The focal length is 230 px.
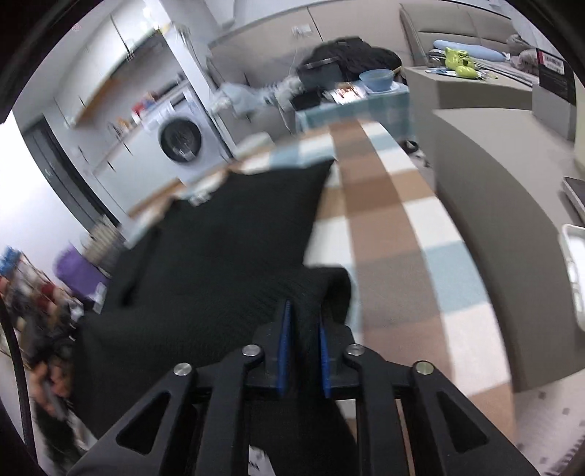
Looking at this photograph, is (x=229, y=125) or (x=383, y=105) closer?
(x=383, y=105)

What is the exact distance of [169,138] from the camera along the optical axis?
76.46 inches

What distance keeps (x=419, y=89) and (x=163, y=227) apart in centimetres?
93.9

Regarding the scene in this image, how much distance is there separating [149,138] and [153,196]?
872 mm

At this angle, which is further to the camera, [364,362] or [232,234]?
[232,234]

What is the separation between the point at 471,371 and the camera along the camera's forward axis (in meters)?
0.11

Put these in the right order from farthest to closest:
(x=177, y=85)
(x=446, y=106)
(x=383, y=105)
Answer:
1. (x=177, y=85)
2. (x=383, y=105)
3. (x=446, y=106)

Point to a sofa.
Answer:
(471,26)

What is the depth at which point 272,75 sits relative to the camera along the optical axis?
6.299ft

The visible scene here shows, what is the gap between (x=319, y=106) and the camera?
1.01 meters

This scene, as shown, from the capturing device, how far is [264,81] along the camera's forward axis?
1.97 m

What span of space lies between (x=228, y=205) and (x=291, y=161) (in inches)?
5.86

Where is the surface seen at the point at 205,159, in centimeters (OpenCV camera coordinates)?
(-106.1, -101.5, 217.4)

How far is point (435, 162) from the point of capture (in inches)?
12.34

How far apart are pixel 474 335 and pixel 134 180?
11.375 ft

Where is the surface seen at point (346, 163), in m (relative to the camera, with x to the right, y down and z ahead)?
(0.069, -0.136, 0.323)

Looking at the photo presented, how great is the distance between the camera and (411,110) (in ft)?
2.83

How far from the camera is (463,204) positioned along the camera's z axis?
255mm
